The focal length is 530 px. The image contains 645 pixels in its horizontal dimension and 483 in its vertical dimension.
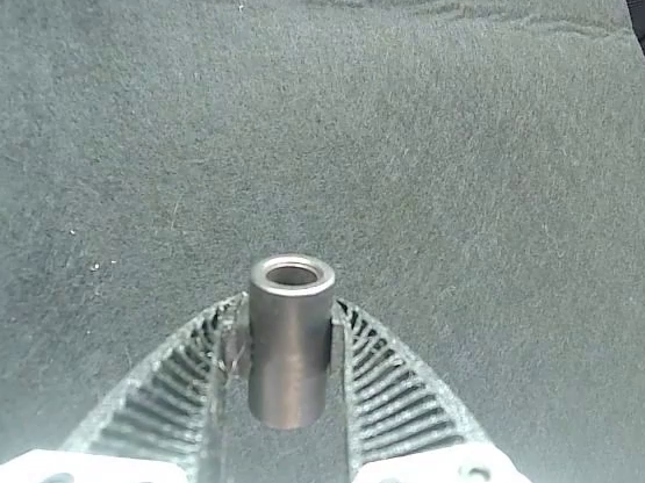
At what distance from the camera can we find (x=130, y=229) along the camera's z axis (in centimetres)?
18.1

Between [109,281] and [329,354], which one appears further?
[109,281]

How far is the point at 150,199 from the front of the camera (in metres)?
0.188

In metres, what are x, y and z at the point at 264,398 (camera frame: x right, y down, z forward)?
(-0.014, 0.037, 0.126)

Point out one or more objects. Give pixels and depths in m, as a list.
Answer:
- grey metal sleeve (292,341): 0.118 m

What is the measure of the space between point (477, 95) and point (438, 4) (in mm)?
59

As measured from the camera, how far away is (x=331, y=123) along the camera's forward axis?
24.4 cm

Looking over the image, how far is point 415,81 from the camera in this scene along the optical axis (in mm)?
284

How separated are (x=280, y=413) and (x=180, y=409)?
0.039 metres

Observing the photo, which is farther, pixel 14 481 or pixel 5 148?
pixel 5 148

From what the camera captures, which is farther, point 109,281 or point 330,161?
point 330,161

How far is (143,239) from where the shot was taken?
0.600ft

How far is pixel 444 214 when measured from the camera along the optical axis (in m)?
0.272

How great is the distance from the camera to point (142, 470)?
7.4 cm

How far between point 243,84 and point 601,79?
30.8cm

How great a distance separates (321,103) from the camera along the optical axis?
24.3cm

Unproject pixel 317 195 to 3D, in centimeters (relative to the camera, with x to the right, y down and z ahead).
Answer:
(-0.2, -2.0, 22.9)

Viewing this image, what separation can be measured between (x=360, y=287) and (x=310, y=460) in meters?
0.072
